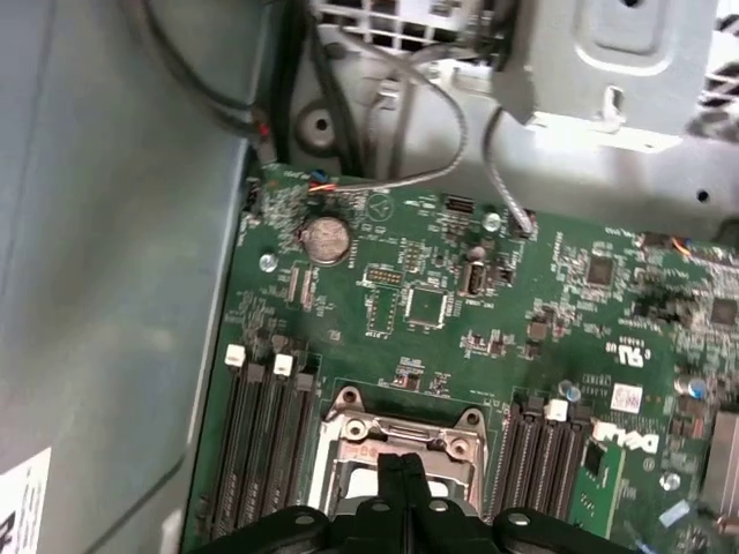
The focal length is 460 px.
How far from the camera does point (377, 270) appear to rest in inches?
8.04

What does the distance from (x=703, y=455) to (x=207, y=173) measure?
9.61 inches

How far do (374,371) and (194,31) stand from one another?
0.145 m

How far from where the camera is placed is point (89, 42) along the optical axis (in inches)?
3.73

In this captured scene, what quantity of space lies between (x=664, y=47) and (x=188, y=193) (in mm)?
148

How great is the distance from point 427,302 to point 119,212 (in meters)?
0.129

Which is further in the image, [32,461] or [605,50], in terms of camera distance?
[605,50]

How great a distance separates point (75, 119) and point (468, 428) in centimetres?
18.1

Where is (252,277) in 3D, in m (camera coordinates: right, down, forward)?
(-0.052, -0.003, 0.205)

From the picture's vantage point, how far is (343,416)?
0.201 metres

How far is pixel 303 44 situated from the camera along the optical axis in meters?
0.219

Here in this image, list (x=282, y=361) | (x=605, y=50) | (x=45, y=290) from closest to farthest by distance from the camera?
(x=45, y=290) → (x=605, y=50) → (x=282, y=361)

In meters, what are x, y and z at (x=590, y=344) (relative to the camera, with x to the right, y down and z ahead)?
(0.099, 0.027, 0.204)

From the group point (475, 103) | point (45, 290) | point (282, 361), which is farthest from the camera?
point (475, 103)

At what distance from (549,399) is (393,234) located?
3.99 inches

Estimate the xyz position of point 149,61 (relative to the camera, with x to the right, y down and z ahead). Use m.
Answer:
(-0.055, -0.056, 0.114)

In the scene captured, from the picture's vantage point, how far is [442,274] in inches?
8.04

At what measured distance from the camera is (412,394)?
20.5 centimetres

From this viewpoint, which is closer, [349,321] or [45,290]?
[45,290]

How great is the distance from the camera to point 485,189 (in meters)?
0.217

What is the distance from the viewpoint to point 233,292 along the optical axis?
8.08 inches

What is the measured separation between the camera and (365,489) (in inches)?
7.78

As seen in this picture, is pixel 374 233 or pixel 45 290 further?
pixel 374 233
